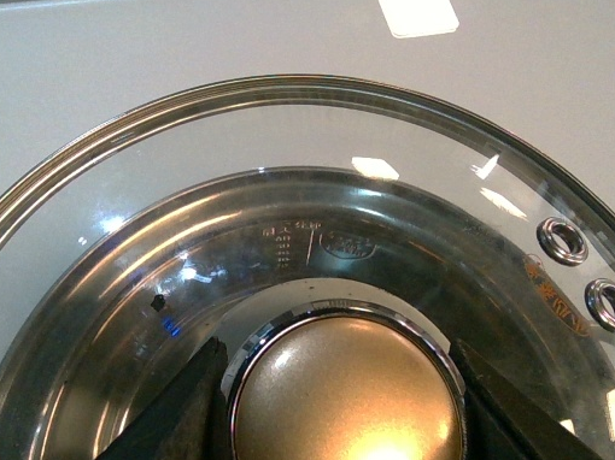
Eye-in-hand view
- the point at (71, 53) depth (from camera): 17.6 inches.
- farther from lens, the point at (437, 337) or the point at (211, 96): The point at (211, 96).
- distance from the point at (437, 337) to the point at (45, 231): 5.4 inches.
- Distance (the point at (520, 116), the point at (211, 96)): 13.8 inches.
